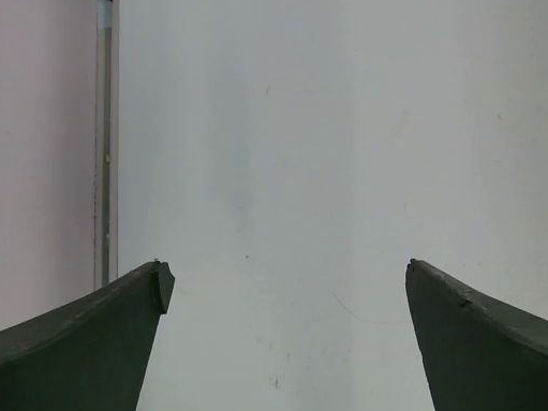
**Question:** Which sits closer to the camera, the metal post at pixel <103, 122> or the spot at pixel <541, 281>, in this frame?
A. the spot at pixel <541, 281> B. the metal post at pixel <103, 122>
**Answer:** A. the spot at pixel <541, 281>

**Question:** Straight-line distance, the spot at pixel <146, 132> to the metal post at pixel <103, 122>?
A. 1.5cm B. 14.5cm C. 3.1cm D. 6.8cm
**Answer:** D. 6.8cm

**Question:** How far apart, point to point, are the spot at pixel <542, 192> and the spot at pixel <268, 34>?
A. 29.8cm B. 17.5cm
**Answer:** A. 29.8cm

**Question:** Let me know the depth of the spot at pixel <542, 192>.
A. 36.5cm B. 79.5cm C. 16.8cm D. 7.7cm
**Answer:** A. 36.5cm

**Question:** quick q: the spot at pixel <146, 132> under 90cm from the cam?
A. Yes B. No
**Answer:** A. Yes

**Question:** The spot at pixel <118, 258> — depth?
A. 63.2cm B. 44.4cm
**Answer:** B. 44.4cm

